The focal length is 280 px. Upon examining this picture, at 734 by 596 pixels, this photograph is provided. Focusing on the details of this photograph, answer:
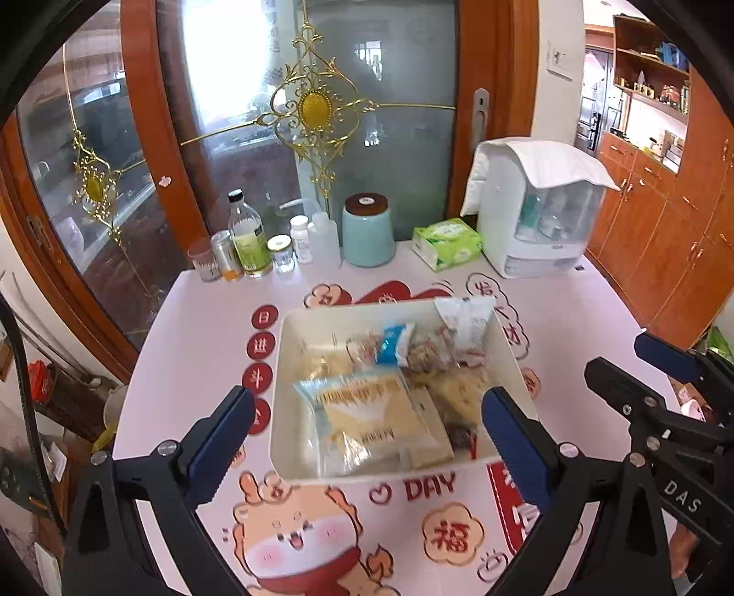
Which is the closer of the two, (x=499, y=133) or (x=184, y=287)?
(x=499, y=133)

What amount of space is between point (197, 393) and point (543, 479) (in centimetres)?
49.8

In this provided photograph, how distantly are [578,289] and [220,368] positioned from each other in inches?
30.88

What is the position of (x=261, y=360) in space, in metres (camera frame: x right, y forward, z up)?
(-0.177, 0.456, -0.085)

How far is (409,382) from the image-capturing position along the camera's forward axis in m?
0.383

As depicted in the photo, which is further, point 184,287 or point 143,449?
point 184,287

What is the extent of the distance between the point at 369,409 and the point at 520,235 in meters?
0.423

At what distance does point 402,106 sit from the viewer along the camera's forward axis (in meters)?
0.462

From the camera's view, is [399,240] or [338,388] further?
[399,240]

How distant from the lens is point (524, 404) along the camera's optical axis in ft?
0.987

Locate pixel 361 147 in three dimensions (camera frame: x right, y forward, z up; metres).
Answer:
(-0.008, 0.526, 0.345)

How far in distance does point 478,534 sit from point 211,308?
62.8 centimetres

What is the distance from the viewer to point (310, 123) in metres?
0.463

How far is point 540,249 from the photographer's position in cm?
48.0

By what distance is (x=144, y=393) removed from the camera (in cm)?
40.3

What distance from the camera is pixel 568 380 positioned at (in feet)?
1.276

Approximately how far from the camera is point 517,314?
0.496 m
